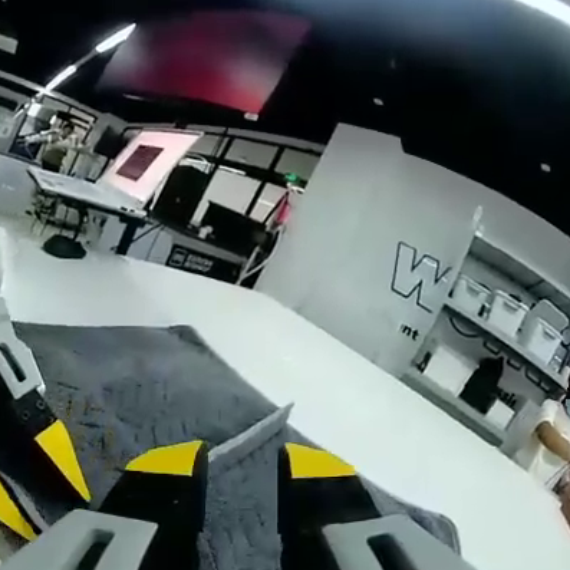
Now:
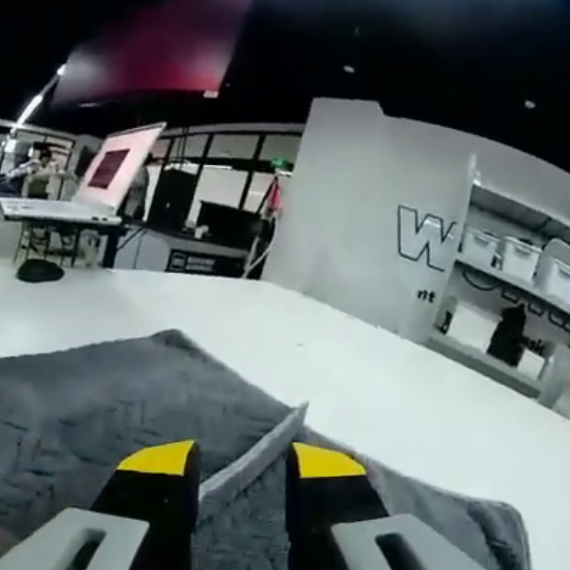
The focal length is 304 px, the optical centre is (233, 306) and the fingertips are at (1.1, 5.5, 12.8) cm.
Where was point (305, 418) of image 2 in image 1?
[288, 416]
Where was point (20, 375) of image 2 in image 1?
[61, 342]
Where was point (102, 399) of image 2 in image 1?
[130, 374]
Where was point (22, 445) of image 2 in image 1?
[73, 403]
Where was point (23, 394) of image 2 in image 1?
[66, 359]
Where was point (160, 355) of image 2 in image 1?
[175, 345]
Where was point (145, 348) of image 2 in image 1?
[162, 337]
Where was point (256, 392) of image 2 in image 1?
[252, 389]
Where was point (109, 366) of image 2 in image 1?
[135, 348]
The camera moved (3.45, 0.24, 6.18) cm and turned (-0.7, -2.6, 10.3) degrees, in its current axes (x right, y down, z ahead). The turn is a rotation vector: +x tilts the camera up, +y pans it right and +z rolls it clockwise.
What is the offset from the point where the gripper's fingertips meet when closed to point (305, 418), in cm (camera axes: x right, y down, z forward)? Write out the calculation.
Match in image 1: (288, 416)
Lens distortion: small
Corrected for the turn = (288, 416) rotated by (0.7, 2.6, -10.3) degrees = (321, 400)
Shift in y = 400 − 418 = -18 px
Pixels from centre = 400 − 306 = 94 px
Depth = (focal length × move down − pixels from centre × move ahead) ÷ shift = (304 × 0.24 − 94 × 6.18) ÷ (-18) = (72.96 − 580.92) ÷ (-18) = -507.96 ÷ (-18) = 28.2 cm
Right of the camera ≈ 7.1 cm
Down from the camera ≈ 11.1 cm
Offset = (right, down, depth) − fingertips = (7.1, 11.1, 28.2) − (1.1, 5.5, 12.8) = (6.0, 5.6, 15.4) cm
Between the fingers? no
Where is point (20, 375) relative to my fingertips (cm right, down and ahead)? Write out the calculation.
Match in image 1: (61, 342)
Lens distortion: too large to triangulate
Estimated depth ≈ 21.0 cm
Right of the camera ≈ -18.4 cm
Down from the camera ≈ 6.0 cm
Offset = (right, down, depth) − fingertips = (-18.4, 6.0, 21.0) − (1.1, 5.5, 12.8) = (-19.5, 0.5, 8.2) cm
Between the fingers? no
